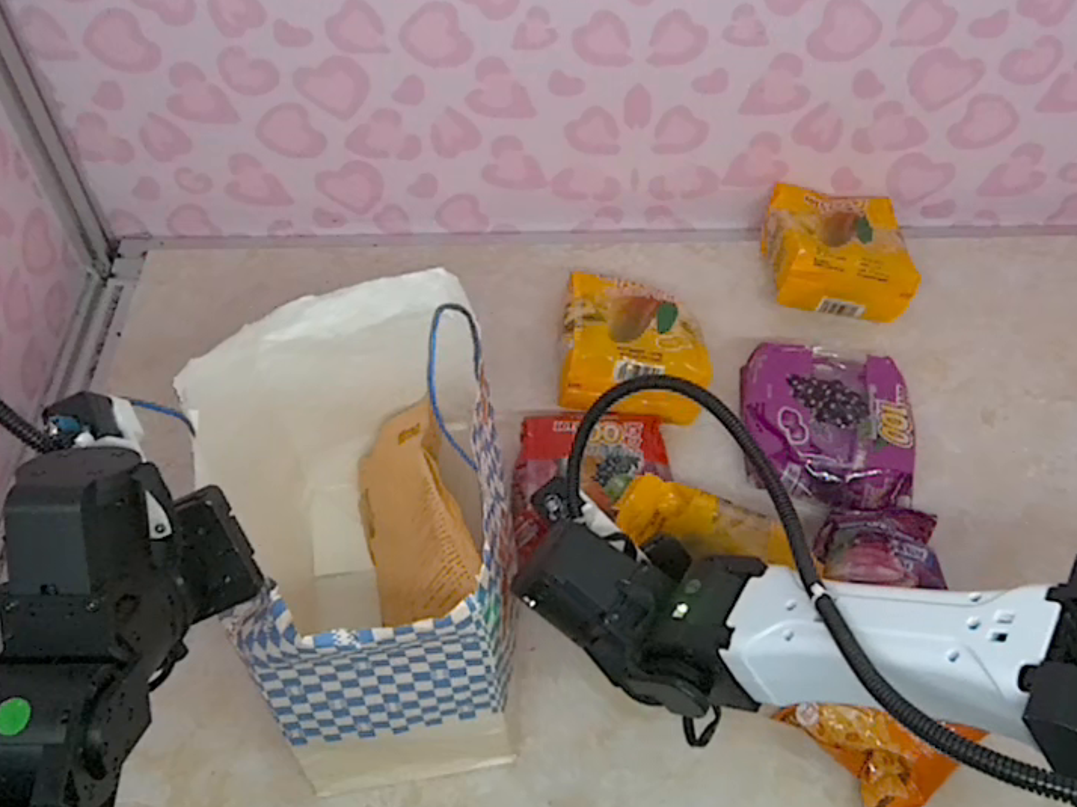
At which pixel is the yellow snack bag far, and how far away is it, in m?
(825, 251), 1.109 m
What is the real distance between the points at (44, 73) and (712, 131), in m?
0.658
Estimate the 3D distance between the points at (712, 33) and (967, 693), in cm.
72.3
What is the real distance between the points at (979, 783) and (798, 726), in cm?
14.1
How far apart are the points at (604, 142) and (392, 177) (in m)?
0.228
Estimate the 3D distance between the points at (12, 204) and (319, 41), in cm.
34.6
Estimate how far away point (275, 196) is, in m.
1.218
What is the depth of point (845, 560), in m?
0.954
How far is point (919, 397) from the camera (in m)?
1.104
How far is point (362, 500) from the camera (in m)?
0.973
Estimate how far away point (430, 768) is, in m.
0.866
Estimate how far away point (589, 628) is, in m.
0.694
